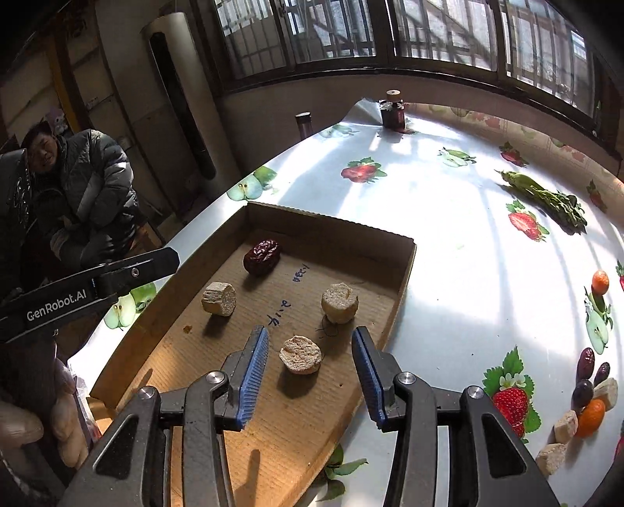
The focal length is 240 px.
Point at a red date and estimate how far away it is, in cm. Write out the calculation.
Location: (262, 256)
Edges: (248, 272), (277, 243)
Apparent size = √((277 - 248)² + (272 - 243)²) = 41 px
Real size ≈ 4.2 cm
Distance = focal length × real size / apparent size = 240 × 4.2 / 41 = 24.6 cm
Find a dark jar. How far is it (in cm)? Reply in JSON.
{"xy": [394, 111], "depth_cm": 42.6}
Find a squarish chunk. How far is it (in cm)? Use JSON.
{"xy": [219, 298], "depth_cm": 19.5}
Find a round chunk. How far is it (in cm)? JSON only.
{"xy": [300, 354], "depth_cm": 16.0}
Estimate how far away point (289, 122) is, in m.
1.362
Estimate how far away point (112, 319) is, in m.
0.225
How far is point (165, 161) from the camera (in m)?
1.452
